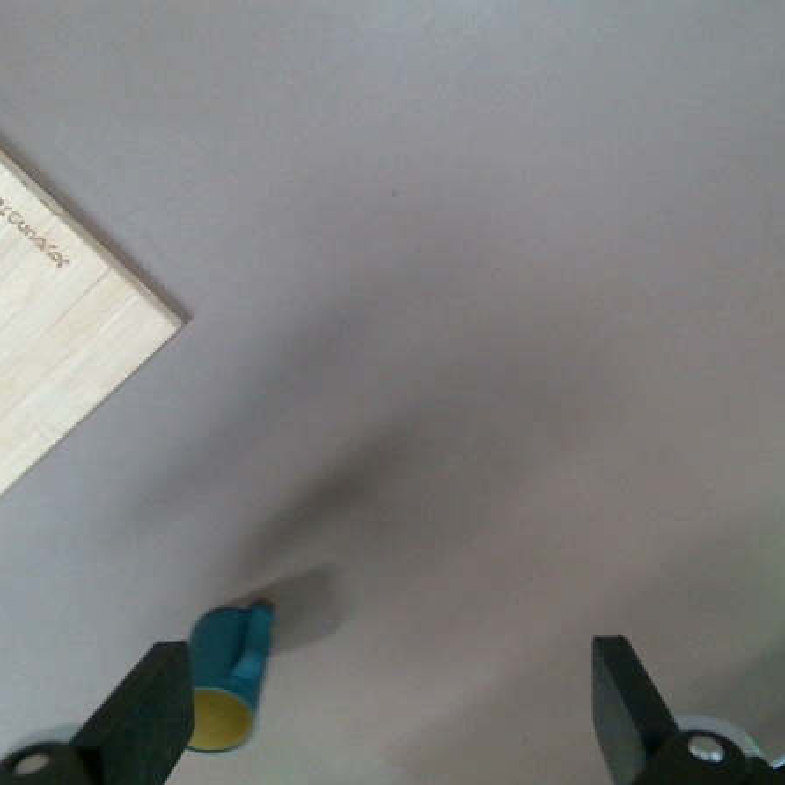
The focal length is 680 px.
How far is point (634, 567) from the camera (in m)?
0.647
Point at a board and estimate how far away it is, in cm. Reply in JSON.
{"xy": [9, 319], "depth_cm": 49.3}
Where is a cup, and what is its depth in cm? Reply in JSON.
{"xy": [229, 645], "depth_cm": 59.0}
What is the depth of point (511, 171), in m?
0.481
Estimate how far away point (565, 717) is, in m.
0.736
